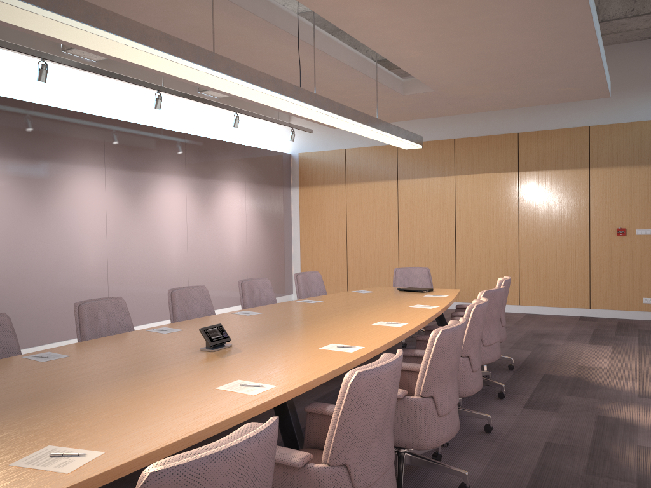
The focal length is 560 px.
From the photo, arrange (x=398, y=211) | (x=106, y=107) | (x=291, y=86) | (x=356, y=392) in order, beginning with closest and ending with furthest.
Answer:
(x=356, y=392), (x=291, y=86), (x=106, y=107), (x=398, y=211)

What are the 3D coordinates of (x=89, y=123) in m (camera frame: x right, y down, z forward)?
(-3.10, -1.58, 7.40)

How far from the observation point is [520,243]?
9500 mm

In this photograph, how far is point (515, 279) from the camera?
955 centimetres

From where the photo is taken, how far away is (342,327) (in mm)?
4144

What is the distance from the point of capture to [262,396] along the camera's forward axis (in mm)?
2467

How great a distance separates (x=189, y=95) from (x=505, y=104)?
4.14 metres

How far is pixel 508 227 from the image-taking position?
9588mm

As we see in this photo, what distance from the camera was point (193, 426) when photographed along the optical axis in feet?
6.90

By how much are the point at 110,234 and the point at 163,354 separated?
16.0ft

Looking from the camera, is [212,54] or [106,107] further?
[106,107]

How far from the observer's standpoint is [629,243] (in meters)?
8.72

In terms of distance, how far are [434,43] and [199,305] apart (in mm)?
3203

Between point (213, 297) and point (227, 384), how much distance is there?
704cm

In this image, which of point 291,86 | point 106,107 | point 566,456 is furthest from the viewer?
point 106,107

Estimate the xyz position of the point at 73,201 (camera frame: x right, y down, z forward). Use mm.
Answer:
(-3216, -547, 7193)

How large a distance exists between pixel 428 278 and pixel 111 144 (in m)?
4.66

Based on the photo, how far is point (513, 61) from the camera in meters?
5.56

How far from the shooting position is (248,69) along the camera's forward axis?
3.65 meters

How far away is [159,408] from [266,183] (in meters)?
8.79

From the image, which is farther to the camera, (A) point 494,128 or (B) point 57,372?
(A) point 494,128

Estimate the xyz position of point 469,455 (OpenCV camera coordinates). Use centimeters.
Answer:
(93, 137, 363)

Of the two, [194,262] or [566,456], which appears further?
[194,262]
